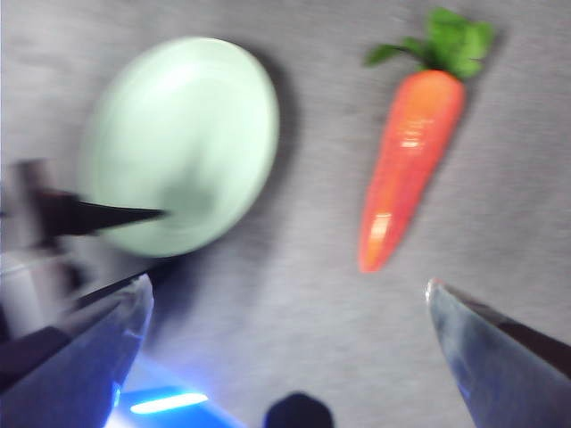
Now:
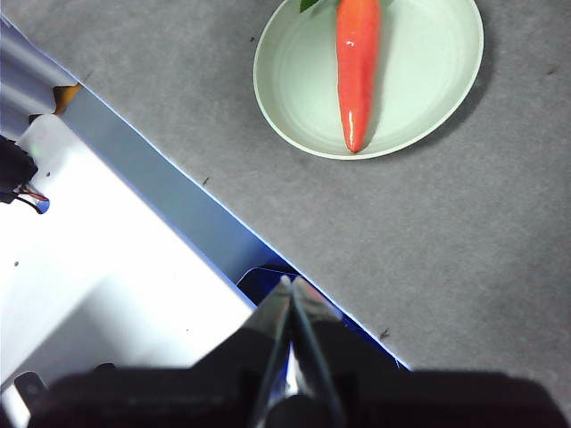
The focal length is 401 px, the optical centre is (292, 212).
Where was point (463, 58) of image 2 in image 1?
[263, 124]
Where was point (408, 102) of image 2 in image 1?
[230, 178]
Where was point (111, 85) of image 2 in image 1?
out of view
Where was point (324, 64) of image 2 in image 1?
[154, 158]
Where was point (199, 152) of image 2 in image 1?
hidden
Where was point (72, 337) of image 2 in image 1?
out of view
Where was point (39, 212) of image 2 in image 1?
out of view
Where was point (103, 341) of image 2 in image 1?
out of view
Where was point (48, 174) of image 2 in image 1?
out of view
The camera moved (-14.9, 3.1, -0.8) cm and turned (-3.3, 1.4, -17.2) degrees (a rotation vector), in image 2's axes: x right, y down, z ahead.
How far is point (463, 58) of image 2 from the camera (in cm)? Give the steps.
Match in image 1: (263, 124)
Lens distortion: small
Corrected for the turn = (263, 124) rotated by (3.3, -1.4, 17.2) degrees = (284, 93)
Disparity in x = 284 - 463 = -179 px
Pixels from centre = 284 - 292 = -8 px
Depth = (focal length · move right - pixels from centre · move ahead) / disparity = (401 · (-14.9) - (-8) · (-0.8)) / (-179) = (-5974.9 - 6.4) / (-179) = -5981.3 / (-179) = 33.4 cm
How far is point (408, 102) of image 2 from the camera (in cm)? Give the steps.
Match in image 1: (230, 178)
Lens distortion: small
Corrected for the turn = (230, 178) rotated by (3.3, -1.4, 17.2) degrees = (236, 136)
Disparity in x = 236 - 408 = -172 px
Pixels from centre = 236 - 292 = -56 px
Depth = (focal length · move right - pixels from centre · move ahead) / disparity = (401 · (-14.9) - (-56) · (-0.8)) / (-172) = (-5974.9 - 44.8) / (-172) = -6019.7 / (-172) = 35.0 cm
